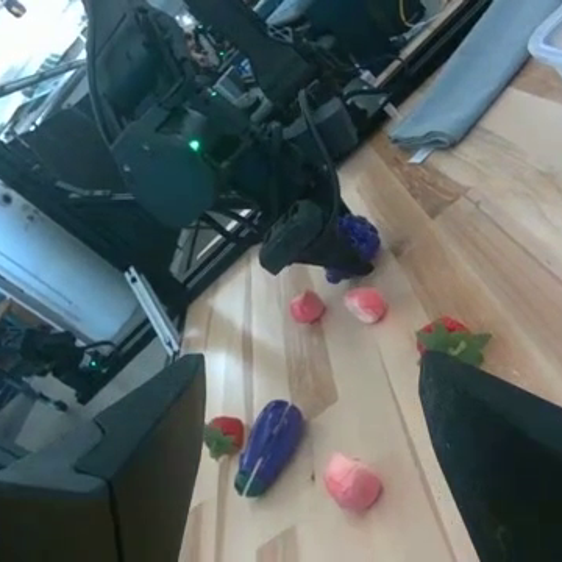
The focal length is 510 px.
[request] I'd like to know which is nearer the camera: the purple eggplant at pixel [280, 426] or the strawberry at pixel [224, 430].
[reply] the purple eggplant
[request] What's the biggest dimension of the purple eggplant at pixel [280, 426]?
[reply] approximately 0.072 m
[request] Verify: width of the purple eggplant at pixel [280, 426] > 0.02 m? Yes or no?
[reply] yes
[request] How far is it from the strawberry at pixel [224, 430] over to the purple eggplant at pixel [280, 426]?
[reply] approximately 0.079 m
